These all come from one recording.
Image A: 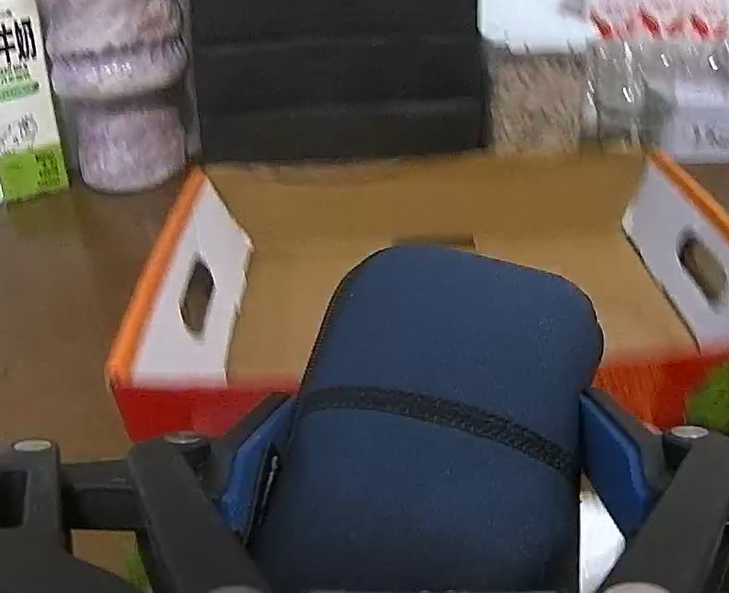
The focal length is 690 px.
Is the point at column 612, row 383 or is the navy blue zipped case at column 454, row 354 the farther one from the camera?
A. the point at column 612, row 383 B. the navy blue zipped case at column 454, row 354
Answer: A
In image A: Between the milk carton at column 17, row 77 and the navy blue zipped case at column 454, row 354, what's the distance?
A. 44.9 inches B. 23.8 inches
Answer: B
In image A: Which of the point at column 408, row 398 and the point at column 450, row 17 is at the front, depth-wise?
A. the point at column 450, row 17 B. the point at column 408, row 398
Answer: B
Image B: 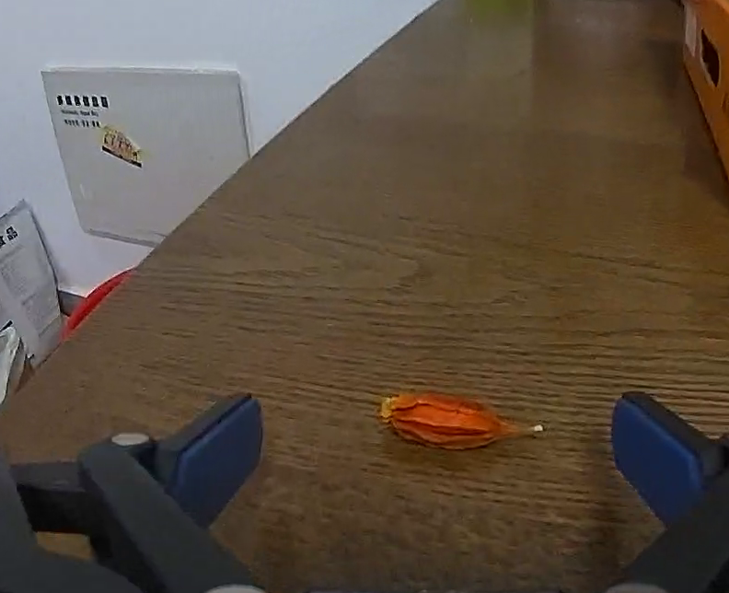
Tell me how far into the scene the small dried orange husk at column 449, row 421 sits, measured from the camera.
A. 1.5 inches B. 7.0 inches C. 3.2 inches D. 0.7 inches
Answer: B
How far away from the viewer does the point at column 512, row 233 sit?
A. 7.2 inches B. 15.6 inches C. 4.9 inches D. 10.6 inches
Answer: D
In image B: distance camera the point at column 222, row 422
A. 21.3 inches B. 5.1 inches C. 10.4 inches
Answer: B
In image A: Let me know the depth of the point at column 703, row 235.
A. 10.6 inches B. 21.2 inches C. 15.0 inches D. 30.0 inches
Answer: C
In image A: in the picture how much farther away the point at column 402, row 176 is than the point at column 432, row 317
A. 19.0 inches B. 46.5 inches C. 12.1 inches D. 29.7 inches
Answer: C
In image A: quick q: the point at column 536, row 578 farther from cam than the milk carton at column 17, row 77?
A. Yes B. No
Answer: B
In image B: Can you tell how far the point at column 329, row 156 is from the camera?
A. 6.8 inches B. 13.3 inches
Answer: B
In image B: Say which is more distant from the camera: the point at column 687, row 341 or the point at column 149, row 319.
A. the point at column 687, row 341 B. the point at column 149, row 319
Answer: B
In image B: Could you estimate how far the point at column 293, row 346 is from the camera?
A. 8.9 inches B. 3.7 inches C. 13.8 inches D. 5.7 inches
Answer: A
